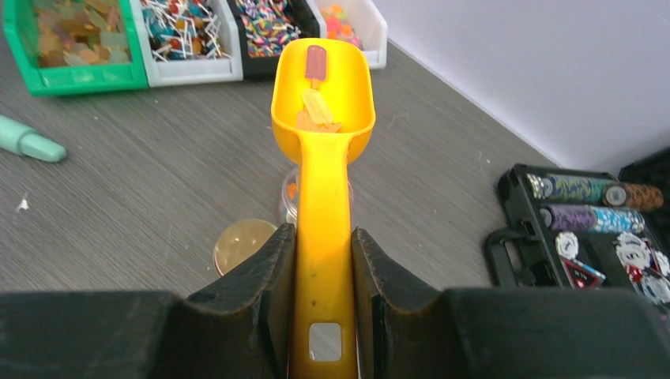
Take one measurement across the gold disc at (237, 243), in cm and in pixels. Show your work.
Physical span ~ 7.2 cm
Opposite edges: (215, 266), (261, 220)
Apparent span = sqrt((261 - 215)**2 + (266 - 220)**2) = 65 px
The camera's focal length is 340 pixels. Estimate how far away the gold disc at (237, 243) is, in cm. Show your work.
Distance from the camera = focal length * physical span / apparent span = 340 * 7.2 / 65 = 37.7 cm
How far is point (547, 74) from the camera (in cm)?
56.2
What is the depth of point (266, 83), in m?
0.52
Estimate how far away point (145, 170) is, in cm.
40.2
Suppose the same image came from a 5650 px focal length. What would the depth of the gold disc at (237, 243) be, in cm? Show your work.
Distance from the camera = focal length * physical span / apparent span = 5650 * 7.2 / 65 = 625.8 cm
